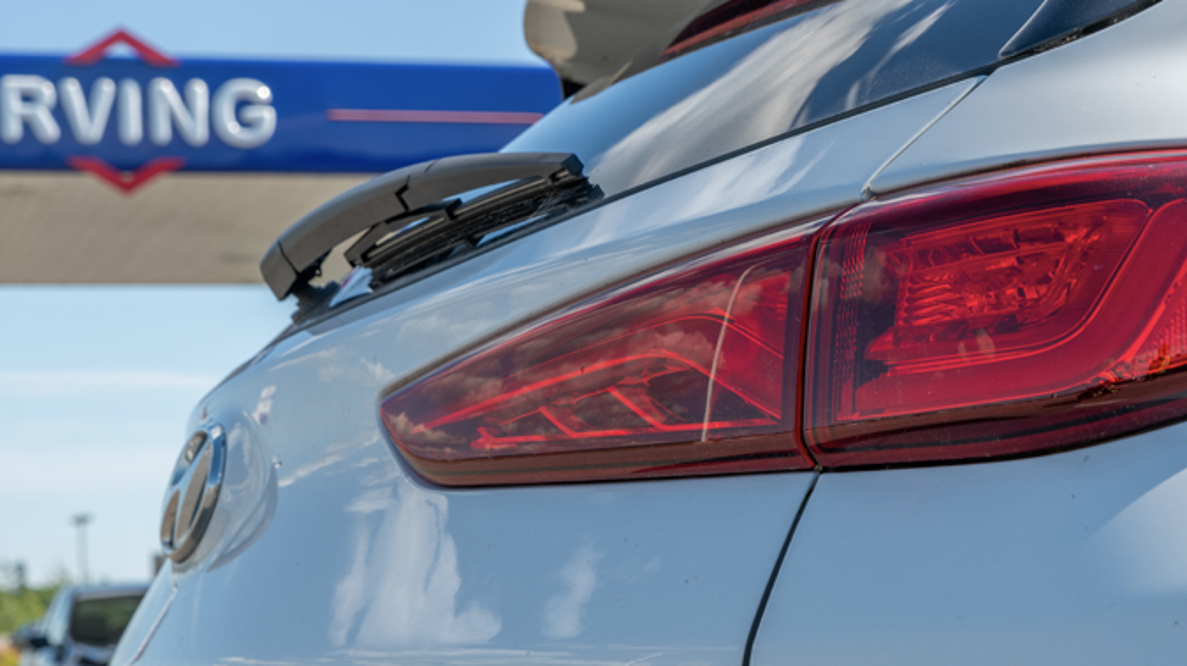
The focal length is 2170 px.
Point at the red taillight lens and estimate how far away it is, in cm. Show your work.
Position in the image: (628, 382)
Edge pixels: (400, 445), (801, 329)
Size in the image = sqrt((801 - 400)**2 + (445 - 329)**2) = 417 px
True size ~ 24.5 cm
Depth = focal length * true size / size in the image = 2170 * 24.5 / 417 = 127.5 cm
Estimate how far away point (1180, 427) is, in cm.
112.7
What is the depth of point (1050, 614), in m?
1.11
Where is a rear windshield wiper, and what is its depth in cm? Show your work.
Position in the image: (424, 213)
Edge pixels: (259, 266), (579, 167)
Size in the image = sqrt((579 - 259)**2 + (266 - 167)**2) = 335 px
True size ~ 23.7 cm
Depth = focal length * true size / size in the image = 2170 * 23.7 / 335 = 153.5 cm
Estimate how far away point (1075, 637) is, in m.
1.10
